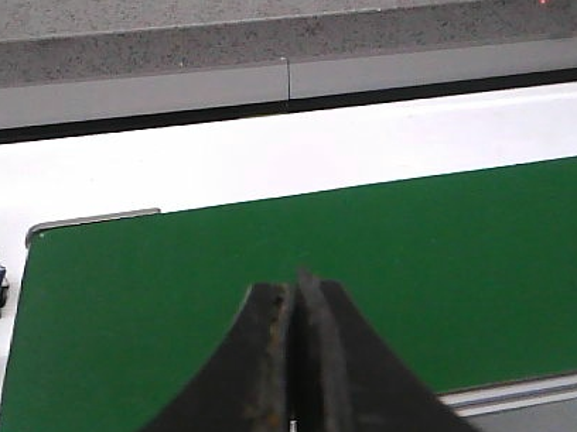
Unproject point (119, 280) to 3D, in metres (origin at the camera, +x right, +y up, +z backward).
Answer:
(-0.092, -0.035, -0.382)

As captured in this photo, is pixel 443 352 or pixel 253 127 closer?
pixel 443 352

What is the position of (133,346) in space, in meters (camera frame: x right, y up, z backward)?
(-0.077, -0.064, -0.350)

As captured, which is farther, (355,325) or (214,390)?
(355,325)

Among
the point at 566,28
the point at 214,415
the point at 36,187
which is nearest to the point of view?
the point at 214,415

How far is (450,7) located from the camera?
554mm

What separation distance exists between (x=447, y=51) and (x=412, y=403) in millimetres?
556

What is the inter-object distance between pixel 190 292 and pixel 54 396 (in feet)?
0.271

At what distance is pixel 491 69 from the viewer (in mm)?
620

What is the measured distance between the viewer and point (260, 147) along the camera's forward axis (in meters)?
0.576

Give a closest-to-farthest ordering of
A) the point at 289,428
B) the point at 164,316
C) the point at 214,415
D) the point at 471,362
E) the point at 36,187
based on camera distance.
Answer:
the point at 214,415 → the point at 289,428 → the point at 471,362 → the point at 164,316 → the point at 36,187

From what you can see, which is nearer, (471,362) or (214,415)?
(214,415)

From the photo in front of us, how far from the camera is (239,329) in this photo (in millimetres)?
101

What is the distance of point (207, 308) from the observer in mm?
367

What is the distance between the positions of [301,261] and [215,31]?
241 millimetres

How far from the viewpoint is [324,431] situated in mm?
85

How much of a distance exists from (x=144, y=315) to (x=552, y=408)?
207mm

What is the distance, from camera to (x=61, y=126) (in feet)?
1.968

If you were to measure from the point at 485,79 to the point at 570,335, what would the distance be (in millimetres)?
339

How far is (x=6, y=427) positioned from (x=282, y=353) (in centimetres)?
26.8

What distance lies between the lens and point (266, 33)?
0.551 m

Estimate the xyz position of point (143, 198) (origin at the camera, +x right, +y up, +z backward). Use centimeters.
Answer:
(-11.2, 1.4, -53.5)

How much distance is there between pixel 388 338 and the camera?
349 mm
